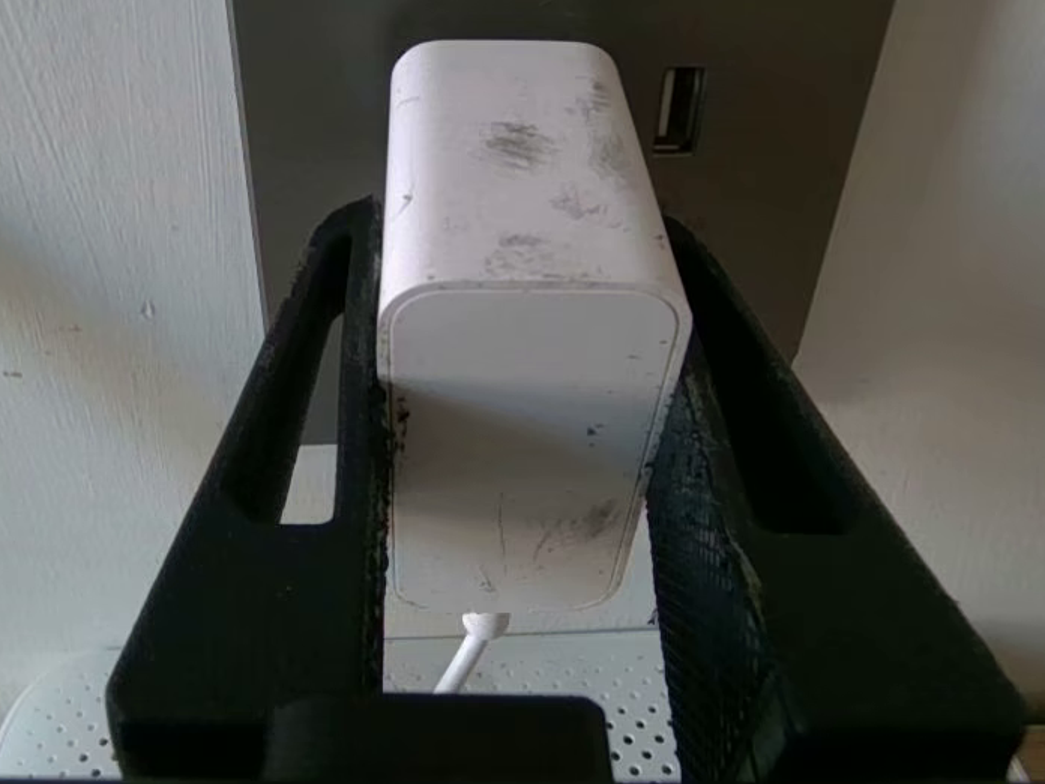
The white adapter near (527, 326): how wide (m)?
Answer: 0.030 meters.
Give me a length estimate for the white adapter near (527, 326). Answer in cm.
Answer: 7.0 centimeters.
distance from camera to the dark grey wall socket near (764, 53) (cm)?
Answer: 13.0 centimeters.
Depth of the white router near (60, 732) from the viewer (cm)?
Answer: 18.9 centimeters.
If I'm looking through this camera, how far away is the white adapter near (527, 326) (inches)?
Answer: 3.7 inches.
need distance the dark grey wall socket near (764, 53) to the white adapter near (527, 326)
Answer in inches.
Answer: 2.4 inches.
